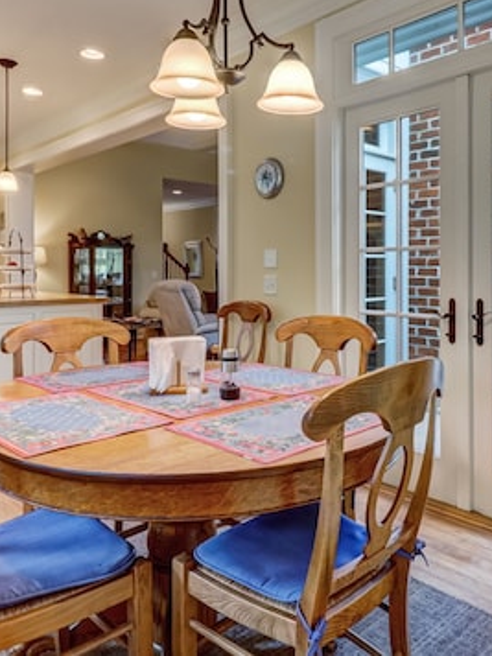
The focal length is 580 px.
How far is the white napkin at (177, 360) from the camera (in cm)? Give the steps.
Endpoints: (148, 364), (205, 364)
Actual size ≈ 18.6 cm
Size in the image = 205 − 148 = 57 px
Depth = focal length × actual size / size in the image = 580 × 18.6 / 57 = 189.3 cm
